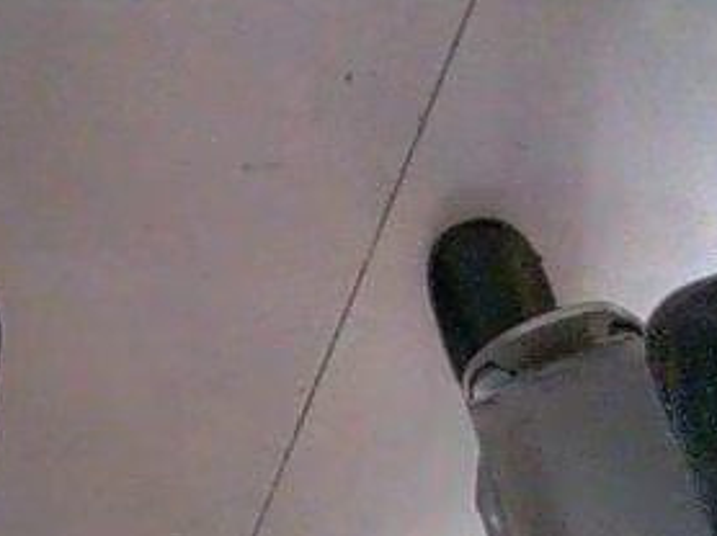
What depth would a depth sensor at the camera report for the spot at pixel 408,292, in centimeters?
Approximately 66.3 cm
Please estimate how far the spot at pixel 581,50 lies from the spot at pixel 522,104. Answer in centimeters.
Approximately 4.5 cm
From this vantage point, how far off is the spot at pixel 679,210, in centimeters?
Approximately 64.6 cm
